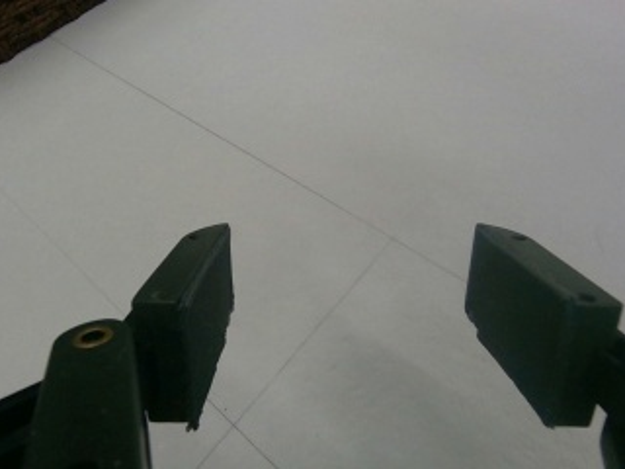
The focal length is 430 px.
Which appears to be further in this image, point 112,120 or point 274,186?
point 112,120

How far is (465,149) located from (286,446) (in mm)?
146

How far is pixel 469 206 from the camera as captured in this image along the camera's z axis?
178 millimetres

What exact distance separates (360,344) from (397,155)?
0.092 meters

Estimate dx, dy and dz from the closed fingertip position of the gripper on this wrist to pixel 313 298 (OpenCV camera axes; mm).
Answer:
(-8, 18, 51)

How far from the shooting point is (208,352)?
0.080 meters

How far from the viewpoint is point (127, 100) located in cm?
24.4

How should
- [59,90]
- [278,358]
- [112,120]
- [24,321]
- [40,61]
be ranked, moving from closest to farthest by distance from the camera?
1. [278,358]
2. [24,321]
3. [112,120]
4. [59,90]
5. [40,61]

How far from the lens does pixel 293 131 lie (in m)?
0.214

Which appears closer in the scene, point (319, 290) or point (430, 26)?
point (319, 290)

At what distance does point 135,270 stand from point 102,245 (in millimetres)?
24

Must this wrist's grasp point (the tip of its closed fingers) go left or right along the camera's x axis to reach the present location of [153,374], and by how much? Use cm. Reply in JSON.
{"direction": "left", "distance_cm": 3.4}

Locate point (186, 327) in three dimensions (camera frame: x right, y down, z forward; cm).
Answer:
(-2.0, 1.5, 6.8)

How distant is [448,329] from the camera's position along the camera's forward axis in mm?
150

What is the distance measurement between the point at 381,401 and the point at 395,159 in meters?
0.107

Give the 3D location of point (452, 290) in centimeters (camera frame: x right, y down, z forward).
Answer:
(5.2, 2.1, 15.8)

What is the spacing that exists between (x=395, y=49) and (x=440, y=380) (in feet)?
0.603

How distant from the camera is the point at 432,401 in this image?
0.453 feet

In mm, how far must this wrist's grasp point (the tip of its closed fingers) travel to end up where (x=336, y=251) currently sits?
61

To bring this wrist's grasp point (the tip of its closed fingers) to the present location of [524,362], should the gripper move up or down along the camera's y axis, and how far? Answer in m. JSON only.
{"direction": "down", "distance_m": 0.018}

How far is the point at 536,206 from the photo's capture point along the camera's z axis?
174mm

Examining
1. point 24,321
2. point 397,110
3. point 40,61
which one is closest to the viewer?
point 24,321

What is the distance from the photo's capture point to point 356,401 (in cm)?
14.1

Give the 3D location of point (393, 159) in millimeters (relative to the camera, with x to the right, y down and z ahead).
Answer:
(38, -35, 197)

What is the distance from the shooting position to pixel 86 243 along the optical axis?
0.191 meters

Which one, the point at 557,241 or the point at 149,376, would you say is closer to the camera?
the point at 149,376
